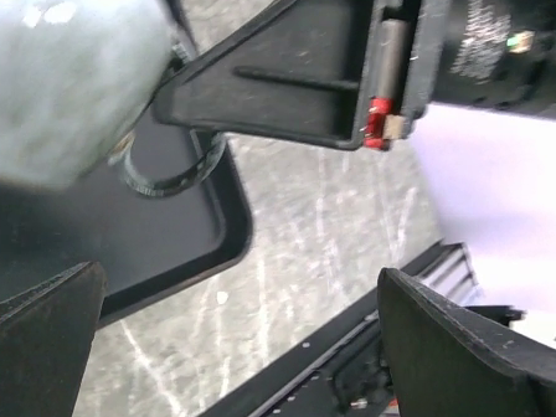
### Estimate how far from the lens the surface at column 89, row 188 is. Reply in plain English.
The camera is 336 millimetres from the surface at column 89, row 188.

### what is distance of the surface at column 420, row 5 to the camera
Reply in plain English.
Roughly 180 millimetres from the viewpoint.

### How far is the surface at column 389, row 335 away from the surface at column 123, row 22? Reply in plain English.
They're about 129 millimetres apart.

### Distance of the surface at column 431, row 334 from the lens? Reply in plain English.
I'd estimate 108 millimetres.

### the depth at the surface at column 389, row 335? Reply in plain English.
Roughly 138 millimetres from the viewpoint.

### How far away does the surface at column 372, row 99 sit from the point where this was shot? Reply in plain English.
188 millimetres or so.

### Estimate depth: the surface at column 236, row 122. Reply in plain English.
192 millimetres, roughly.

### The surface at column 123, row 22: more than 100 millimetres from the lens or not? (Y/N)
Y.

